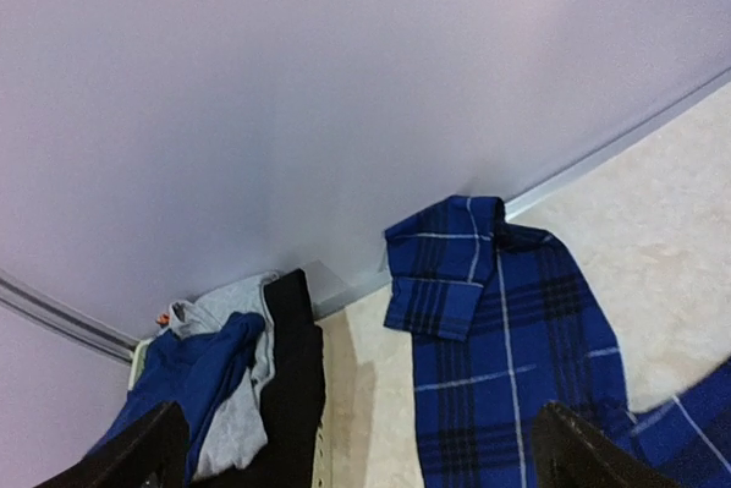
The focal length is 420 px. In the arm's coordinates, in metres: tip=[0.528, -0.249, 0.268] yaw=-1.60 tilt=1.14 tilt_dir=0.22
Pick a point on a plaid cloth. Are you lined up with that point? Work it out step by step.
Plaid cloth: pixel (495, 302)
Where the gripper would land, going straight down: (517, 458)
Error right in the picture ≈ -0.001 m
Error up in the picture ≈ 0.143 m
Picture right, in the arm's axes = (cos(yaw), sin(yaw)) = (cos(-1.60), sin(-1.60)) = (-0.029, -1.000)
Picture up, in the arm's axes = (-sin(yaw), cos(yaw)) = (1.000, -0.029)
Move = error right × picture right + error up × picture up = -0.001 × (-0.029, -1.000) + 0.143 × (1.000, -0.029) = (0.143, -0.003) m
Goal = tip + move = (0.528, -0.249) + (0.143, -0.003) = (0.671, -0.252) m
Distance to move = √(0.143² + (-0.003)²) = 0.143 m
Lined up (within 0.02 m)? 0.143 ≥ 0.02, so no
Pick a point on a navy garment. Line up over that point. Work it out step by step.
Navy garment: pixel (196, 371)
Where the gripper would land, going straight down: (517, 458)
Error right in the picture ≈ -0.247 m
Error up in the picture ≈ 0.079 m
Picture right, in the arm's axes = (cos(yaw), sin(yaw)) = (cos(-1.60), sin(-1.60)) = (-0.029, -1.000)
Picture up, in the arm's axes = (-sin(yaw), cos(yaw)) = (1.000, -0.029)
Move = error right × picture right + error up × picture up = -0.247 × (-0.029, -1.000) + 0.079 × (1.000, -0.029) = (0.086, 0.245) m
Goal = tip + move = (0.528, -0.249) + (0.086, 0.245) = (0.614, -0.004) m
Distance to move = √(0.086² + 0.245²) = 0.260 m
Lined up already (within 0.02 m)? 0.260 ≥ 0.02, so no
